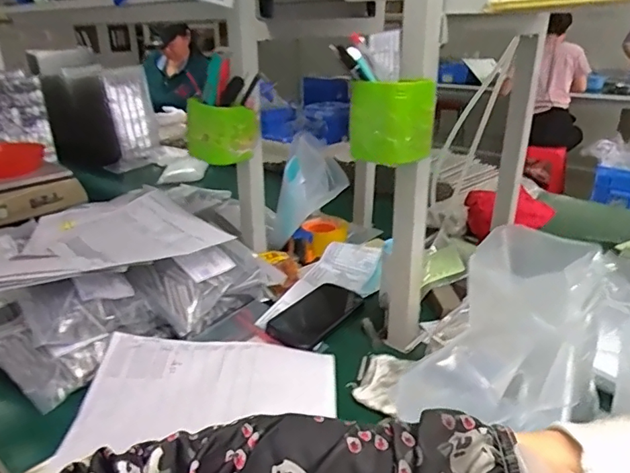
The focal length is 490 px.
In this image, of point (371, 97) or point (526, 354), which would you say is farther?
point (371, 97)

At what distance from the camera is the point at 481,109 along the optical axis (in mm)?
934

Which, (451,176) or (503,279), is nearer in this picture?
(503,279)

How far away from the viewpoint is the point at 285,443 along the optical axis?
24.3cm

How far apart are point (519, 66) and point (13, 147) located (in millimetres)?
1264

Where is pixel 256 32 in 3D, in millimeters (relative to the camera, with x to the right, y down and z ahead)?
(-88, -304, 739)

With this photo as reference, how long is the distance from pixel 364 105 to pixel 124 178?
148.5 centimetres

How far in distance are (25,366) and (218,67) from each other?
0.462 metres

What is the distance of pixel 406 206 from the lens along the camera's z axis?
616mm

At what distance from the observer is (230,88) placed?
0.691m

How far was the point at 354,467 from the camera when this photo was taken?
233 mm

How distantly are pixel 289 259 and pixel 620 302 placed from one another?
0.516 meters

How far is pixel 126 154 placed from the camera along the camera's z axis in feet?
6.117

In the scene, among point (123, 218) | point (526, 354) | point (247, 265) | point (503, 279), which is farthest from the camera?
point (123, 218)

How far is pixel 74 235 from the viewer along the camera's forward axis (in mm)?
871

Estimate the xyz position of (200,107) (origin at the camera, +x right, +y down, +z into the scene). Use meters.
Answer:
(-0.164, -0.185, 0.709)

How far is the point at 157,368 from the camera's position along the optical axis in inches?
25.13

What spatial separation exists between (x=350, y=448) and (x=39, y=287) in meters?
0.598

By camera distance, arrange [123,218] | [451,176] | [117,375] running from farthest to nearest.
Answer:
1. [451,176]
2. [123,218]
3. [117,375]

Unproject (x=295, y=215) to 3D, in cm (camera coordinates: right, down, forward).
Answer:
(-3.6, -3.8, 89.8)

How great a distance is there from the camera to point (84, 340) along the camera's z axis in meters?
0.653

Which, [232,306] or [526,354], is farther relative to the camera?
[232,306]

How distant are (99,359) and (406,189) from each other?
17.92 inches
